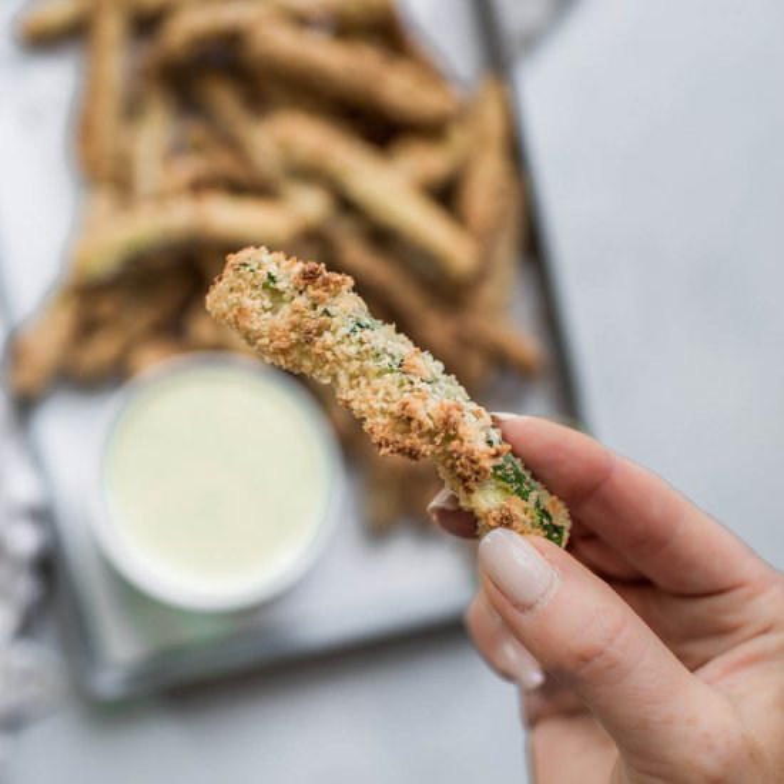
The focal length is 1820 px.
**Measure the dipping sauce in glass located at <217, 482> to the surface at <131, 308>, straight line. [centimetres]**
6.1

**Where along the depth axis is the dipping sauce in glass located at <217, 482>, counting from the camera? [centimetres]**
54.1

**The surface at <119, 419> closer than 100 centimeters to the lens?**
yep

